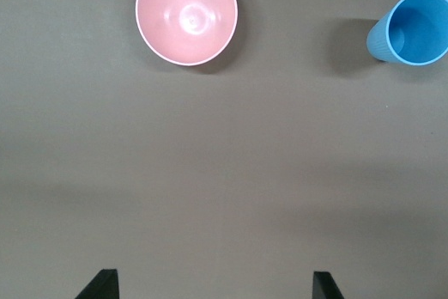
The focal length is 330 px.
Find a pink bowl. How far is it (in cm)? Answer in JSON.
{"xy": [185, 2], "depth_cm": 47.0}
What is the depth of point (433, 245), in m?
0.549
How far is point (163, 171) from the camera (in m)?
0.536
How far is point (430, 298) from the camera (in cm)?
57.0
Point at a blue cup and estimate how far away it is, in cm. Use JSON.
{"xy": [416, 32], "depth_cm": 44.9}
